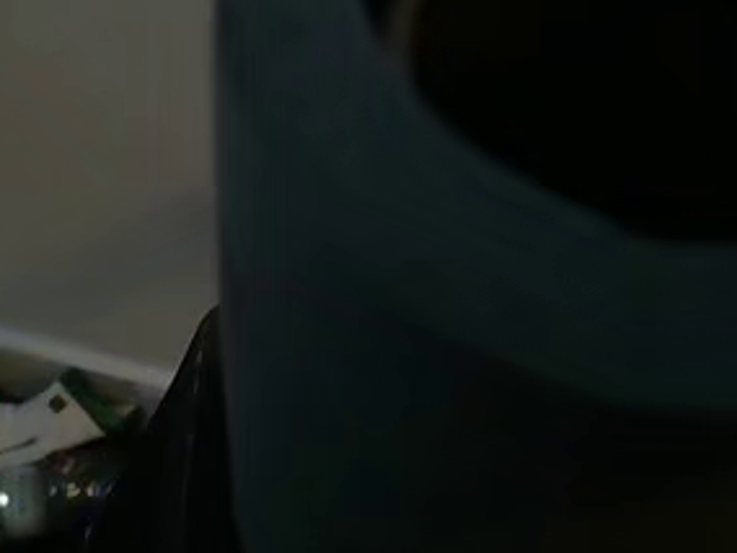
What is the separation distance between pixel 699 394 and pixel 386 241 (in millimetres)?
15

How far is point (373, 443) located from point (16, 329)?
543 mm

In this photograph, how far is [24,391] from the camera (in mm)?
597

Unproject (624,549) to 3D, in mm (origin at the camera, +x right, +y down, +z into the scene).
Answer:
(12, 13, 54)

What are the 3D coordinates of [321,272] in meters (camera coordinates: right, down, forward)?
(-0.002, 0.000, 0.051)

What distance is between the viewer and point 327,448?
0.189 feet

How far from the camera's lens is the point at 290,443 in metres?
0.061

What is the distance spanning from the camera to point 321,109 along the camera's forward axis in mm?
52

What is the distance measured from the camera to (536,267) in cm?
4.9

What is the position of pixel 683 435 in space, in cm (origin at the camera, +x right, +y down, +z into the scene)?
(1.4, 0.7, 4.9)

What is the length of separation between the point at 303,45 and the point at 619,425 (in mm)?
24

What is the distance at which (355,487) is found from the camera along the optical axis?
58 mm

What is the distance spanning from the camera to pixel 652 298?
49mm

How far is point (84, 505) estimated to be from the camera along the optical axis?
576 millimetres

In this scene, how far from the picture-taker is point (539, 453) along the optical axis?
5.1 cm
